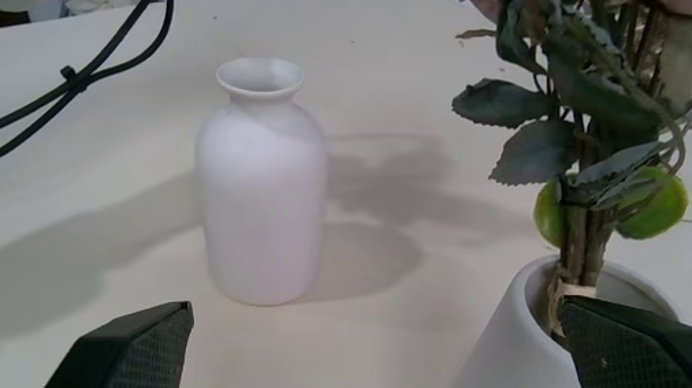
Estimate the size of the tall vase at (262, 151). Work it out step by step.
Physical size ≈ 14.3 cm
Opposite edges: (262, 59), (262, 305)
Size in pixels = 305 − 59 = 246 px
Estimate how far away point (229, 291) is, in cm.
33.9
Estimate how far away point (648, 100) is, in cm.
13.8
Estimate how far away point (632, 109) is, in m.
0.143
